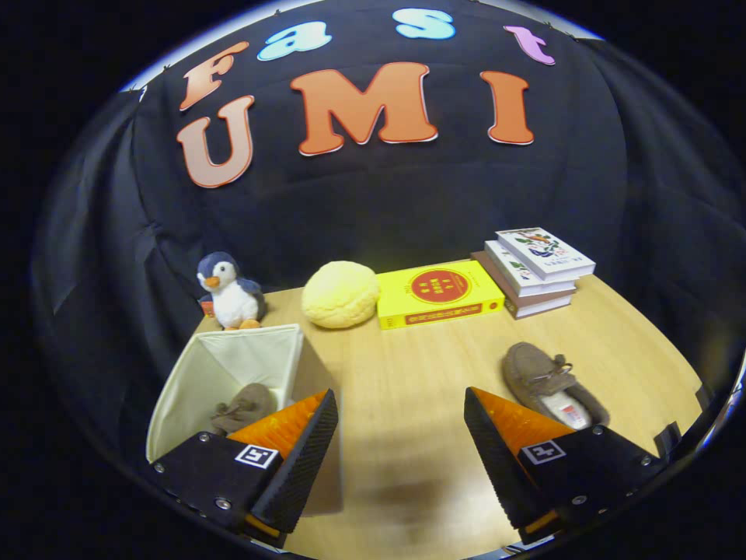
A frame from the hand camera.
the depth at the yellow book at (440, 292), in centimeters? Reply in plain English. From the viewpoint of this photo, the yellow book at (440, 292) is 52.6 centimeters away.
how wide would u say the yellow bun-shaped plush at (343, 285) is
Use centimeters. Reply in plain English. Edge to edge, the yellow bun-shaped plush at (343, 285) spans 14.8 centimeters.
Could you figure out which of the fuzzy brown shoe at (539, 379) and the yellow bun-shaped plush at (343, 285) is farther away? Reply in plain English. Of the fuzzy brown shoe at (539, 379) and the yellow bun-shaped plush at (343, 285), the camera is farther from the yellow bun-shaped plush.
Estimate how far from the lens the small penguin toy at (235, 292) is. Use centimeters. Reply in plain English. The small penguin toy at (235, 292) has a depth from the camera of 50.1 centimeters.
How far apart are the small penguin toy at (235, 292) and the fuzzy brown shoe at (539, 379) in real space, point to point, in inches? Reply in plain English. The estimated distance from the fuzzy brown shoe at (539, 379) to the small penguin toy at (235, 292) is 24.2 inches.
